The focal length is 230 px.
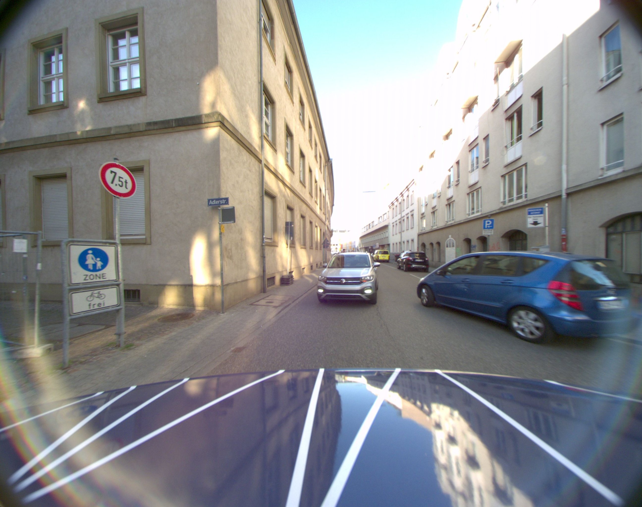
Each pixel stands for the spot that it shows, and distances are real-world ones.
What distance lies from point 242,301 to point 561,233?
11.1 meters

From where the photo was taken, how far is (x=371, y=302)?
20.5 feet

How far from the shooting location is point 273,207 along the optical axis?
9955 millimetres

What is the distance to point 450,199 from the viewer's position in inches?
663

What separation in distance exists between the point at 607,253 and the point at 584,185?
2192 mm

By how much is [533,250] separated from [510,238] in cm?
208

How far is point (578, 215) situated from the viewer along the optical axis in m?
7.31

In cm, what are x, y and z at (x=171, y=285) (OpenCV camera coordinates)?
(-418, 82, 624)

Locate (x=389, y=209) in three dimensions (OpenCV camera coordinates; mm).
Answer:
(12323, -8571, 41311)

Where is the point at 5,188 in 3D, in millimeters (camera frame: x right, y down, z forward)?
(-10273, -2185, 7317)

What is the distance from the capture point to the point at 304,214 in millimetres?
15333

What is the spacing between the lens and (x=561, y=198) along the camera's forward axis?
7.75 m

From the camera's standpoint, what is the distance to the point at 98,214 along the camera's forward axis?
21.7 feet

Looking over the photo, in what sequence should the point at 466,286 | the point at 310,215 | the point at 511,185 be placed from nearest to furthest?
1. the point at 466,286
2. the point at 511,185
3. the point at 310,215

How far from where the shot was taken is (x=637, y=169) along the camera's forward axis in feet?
18.8

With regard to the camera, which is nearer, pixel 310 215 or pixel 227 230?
pixel 227 230

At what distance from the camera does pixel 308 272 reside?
16.5m

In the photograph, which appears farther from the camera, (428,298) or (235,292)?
(235,292)

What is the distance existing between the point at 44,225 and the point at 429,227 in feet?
79.3

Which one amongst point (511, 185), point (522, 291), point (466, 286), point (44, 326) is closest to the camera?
point (522, 291)

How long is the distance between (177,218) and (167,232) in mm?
465

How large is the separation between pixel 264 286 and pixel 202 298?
260cm
